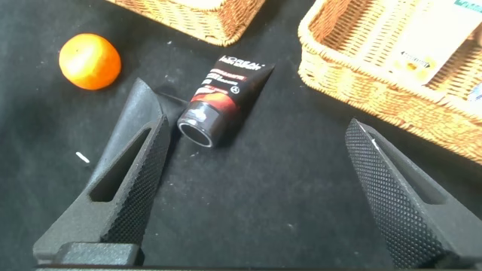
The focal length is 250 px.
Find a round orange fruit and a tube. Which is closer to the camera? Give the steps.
Round orange fruit: at (89, 57), depth ≈ 31.7 cm
Tube: at (233, 83), depth ≈ 27.7 cm
Compare the depths: 27.7 < 31.7
Closer: tube
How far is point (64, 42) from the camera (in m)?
0.41
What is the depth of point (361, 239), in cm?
22.2
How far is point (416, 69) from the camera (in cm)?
23.3
